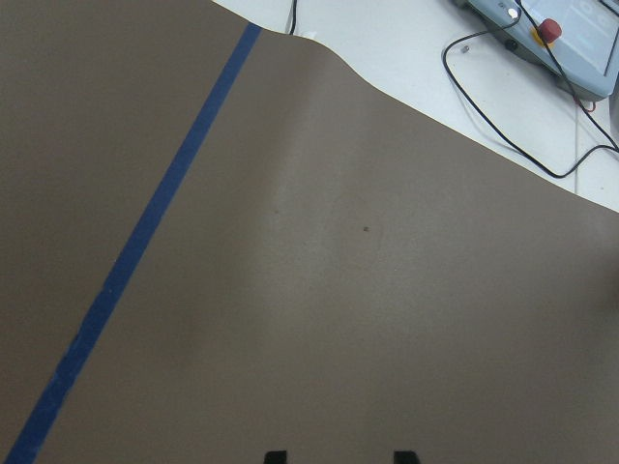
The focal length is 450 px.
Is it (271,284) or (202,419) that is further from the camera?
(271,284)

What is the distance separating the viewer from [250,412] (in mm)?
226

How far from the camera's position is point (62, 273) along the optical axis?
0.716 ft

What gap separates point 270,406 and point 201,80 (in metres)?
0.201

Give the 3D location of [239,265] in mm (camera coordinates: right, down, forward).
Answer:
(-39, 17, 251)

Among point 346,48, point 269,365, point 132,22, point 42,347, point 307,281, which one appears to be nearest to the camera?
point 42,347

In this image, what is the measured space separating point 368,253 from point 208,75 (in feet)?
0.505

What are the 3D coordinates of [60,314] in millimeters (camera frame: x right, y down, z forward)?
(-117, 38, 211)

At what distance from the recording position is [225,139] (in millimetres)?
278

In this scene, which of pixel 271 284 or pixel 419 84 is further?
pixel 419 84

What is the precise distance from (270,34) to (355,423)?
263 mm

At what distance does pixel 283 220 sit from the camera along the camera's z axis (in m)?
0.271

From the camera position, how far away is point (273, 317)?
0.247 m

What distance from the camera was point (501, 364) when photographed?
28.9 cm

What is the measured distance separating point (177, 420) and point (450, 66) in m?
0.504

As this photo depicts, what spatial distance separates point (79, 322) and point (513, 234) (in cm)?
29.1

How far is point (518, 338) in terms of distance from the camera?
0.990ft

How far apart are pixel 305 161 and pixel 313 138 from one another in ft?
0.067

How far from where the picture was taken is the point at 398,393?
0.257 meters

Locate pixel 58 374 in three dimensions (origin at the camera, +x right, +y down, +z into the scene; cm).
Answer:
(-11.3, 6.3, 20.2)

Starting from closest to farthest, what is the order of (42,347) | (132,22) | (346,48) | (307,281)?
1. (42,347)
2. (307,281)
3. (132,22)
4. (346,48)

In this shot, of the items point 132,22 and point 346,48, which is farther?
point 346,48

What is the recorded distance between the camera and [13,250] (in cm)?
21.4
